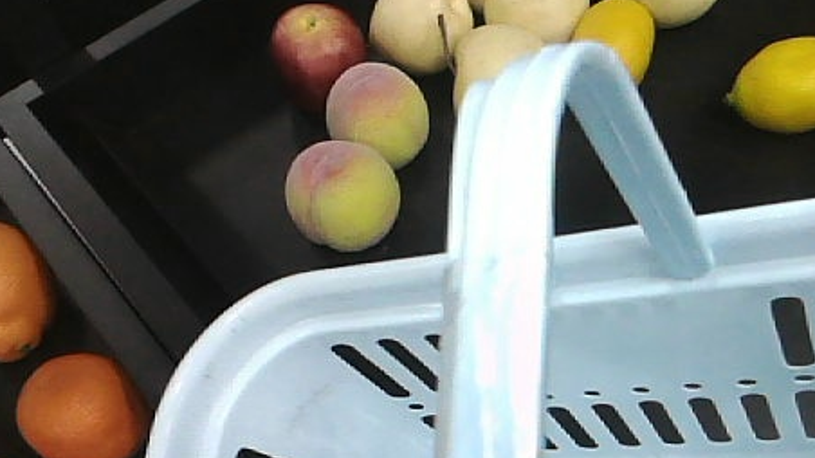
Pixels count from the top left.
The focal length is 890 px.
Q: How wide do my fingers need to spread to hold the red apple?
A: 67 mm.
Q: Quick one: depth of the red apple?
A: 674 mm.
Q: How far does the camera sit from the pale blue basket?
A: 262 mm.
